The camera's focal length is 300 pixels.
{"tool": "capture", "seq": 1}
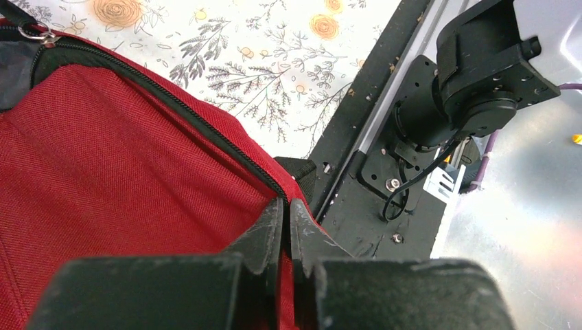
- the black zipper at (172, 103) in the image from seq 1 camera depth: 155 mm
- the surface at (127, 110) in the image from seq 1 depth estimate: 163 mm
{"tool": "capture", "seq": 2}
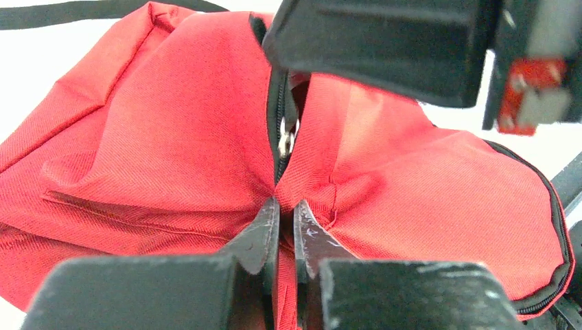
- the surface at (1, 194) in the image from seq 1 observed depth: 175 mm
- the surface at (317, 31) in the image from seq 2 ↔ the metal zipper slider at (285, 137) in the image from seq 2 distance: 51 mm
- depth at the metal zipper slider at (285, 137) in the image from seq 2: 138 mm
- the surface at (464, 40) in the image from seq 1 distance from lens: 223 mm
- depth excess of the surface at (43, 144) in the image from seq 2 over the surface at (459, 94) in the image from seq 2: 134 mm
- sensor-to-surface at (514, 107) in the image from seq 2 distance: 64 mm
